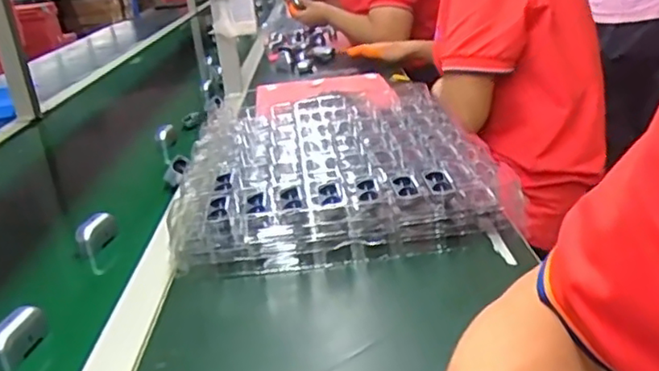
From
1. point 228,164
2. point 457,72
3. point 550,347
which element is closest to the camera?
point 550,347

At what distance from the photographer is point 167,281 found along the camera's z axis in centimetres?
59.8

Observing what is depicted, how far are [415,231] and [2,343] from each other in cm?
37.2

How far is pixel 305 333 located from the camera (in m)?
0.53

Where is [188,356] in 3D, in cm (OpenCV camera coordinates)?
(-11.2, 13.6, 49.6)

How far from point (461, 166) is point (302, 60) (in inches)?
35.12

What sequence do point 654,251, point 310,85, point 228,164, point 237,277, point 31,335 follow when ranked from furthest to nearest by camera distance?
point 310,85, point 228,164, point 237,277, point 31,335, point 654,251

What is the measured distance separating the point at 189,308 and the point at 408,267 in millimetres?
209

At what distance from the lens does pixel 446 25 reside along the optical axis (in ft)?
3.16

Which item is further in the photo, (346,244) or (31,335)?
(346,244)

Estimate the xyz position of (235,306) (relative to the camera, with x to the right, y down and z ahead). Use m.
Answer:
(-0.086, 0.110, 0.567)

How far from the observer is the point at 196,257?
60.2 cm

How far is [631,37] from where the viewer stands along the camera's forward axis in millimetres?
1655

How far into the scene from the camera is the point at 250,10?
1218 millimetres

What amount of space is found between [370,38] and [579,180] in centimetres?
94.8

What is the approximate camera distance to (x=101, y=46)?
103.06 inches

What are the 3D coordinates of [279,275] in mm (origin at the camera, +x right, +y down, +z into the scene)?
(-49, 87, 598)

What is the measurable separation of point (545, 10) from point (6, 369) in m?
0.81

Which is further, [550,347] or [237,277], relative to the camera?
[237,277]

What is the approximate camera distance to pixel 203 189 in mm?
738

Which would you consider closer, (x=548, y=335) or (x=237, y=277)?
(x=548, y=335)

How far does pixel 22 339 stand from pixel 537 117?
2.516 ft

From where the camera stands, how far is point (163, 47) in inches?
90.25
